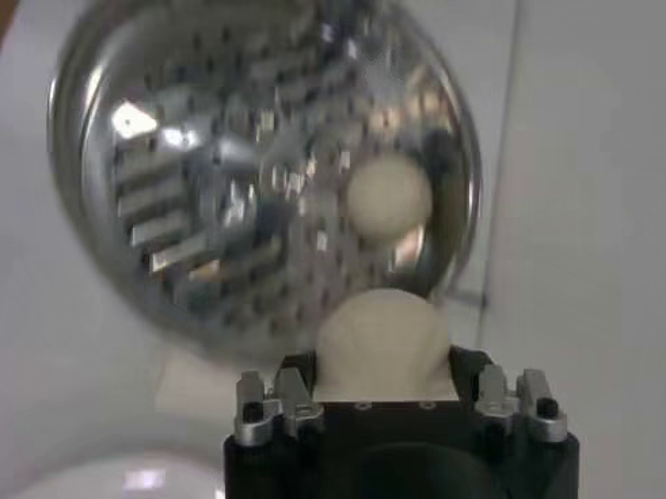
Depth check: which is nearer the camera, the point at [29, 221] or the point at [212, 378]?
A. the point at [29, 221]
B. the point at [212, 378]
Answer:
B
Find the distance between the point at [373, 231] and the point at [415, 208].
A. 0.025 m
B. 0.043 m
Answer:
B
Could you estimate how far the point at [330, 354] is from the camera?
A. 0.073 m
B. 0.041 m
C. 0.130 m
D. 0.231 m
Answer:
D
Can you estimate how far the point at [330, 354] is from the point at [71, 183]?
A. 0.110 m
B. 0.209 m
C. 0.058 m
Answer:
B
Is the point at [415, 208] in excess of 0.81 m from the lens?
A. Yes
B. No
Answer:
B
